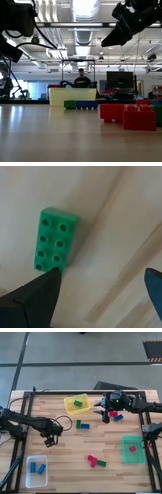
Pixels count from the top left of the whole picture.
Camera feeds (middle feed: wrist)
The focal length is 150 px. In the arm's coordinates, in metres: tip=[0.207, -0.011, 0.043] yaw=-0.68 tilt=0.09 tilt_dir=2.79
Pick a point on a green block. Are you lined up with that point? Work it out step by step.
Green block: pixel (55, 240)
Where the gripper would land: (104, 250)
Error right in the image ≈ -0.043 m
Error up in the image ≈ 0.018 m
Image right, in the arm's axes = (cos(yaw), sin(yaw)) = (cos(-0.68), sin(-0.68)) = (0.778, -0.629)
Image up, in the arm's axes = (-sin(yaw), cos(yaw)) = (0.629, 0.778)
Move = error right × image right + error up × image up = -0.043 × (0.778, -0.629) + 0.018 × (0.629, 0.778) = (-0.022, 0.041) m
Target = tip + move = (0.207, -0.011) + (-0.022, 0.041) = (0.185, 0.030) m
Length of the move = √((-0.022)² + 0.041²) = 0.047 m
Lined up (within 0.02 m)? 0.047 ≥ 0.02, so no
